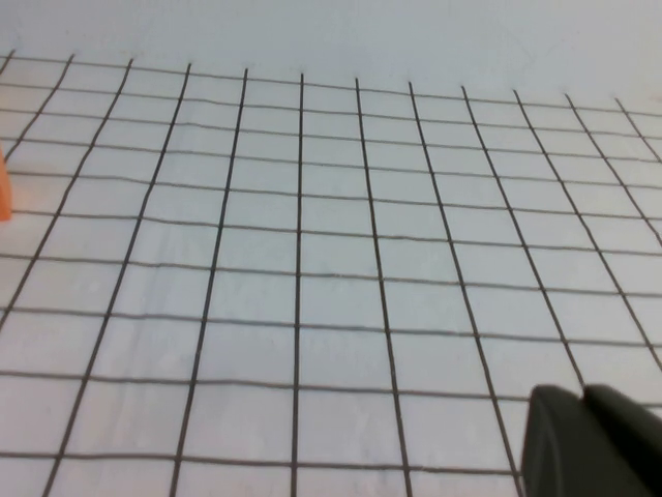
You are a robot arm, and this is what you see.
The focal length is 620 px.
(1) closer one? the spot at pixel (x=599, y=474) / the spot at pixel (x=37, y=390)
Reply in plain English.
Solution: The spot at pixel (x=599, y=474) is in front.
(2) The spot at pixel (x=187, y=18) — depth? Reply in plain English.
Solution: Close to 50.6cm.
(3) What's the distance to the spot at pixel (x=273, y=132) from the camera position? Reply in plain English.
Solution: That's 47.1cm.
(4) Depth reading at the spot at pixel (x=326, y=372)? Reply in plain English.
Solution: Roughly 31.3cm.
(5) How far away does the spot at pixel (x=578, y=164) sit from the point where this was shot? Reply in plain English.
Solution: 48.2cm, roughly.
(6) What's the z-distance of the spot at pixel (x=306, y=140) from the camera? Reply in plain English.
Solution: It's 46.8cm away.
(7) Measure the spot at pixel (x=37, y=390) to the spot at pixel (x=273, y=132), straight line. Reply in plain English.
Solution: The distance is about 25.7cm.
